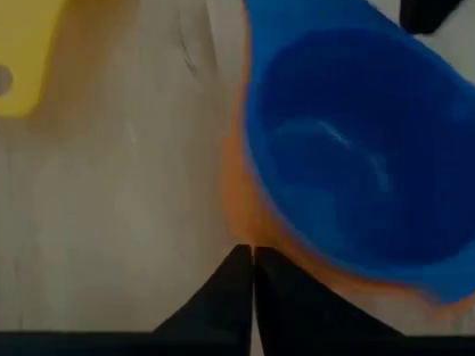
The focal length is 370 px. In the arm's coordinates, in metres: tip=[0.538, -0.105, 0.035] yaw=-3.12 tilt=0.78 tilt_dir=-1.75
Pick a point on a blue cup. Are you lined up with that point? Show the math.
Blue cup: pixel (373, 139)
Spot straight below the gripper: (236, 284)
Gap right in the image ≈ 0.052 m
Gap up in the image ≈ 0.056 m
Image right, in the arm's axes = (cos(yaw), sin(yaw)) = (cos(-3.12), sin(-3.12)) = (-1.000, -0.022)
Image up, in the arm's axes = (-sin(yaw), cos(yaw)) = (0.022, -1.000)
Move = gap right * image right + gap up * image up = 0.052 * (-1.000, -0.022) + 0.056 * (0.022, -1.000) = (-0.051, -0.057) m
Goal = tip + move = (0.538, -0.105) + (-0.051, -0.057) = (0.487, -0.162) m
Distance to move = sqrt((-0.051)^2 + (-0.057)^2) = 0.076 m
Lined up (within 0.02 m)? 0.076 >= 0.02, so no
